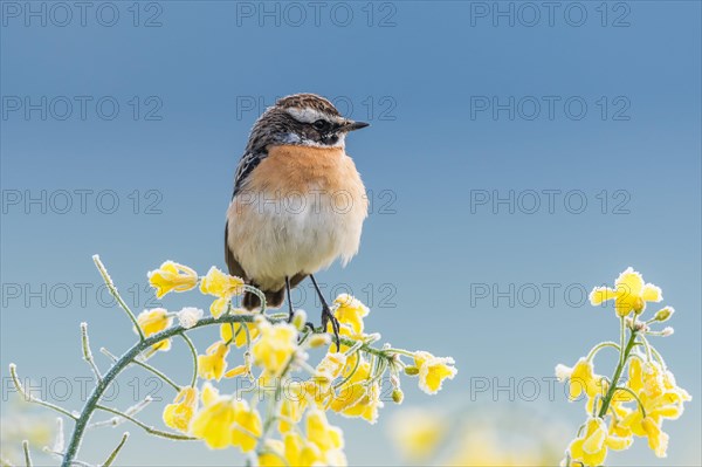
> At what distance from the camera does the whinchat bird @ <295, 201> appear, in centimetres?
The whinchat bird @ <295, 201> sits about 53.4cm away.
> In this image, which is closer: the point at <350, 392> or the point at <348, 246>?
The point at <350, 392> is nearer.
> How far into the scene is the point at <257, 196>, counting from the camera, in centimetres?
Depth: 54.0cm.
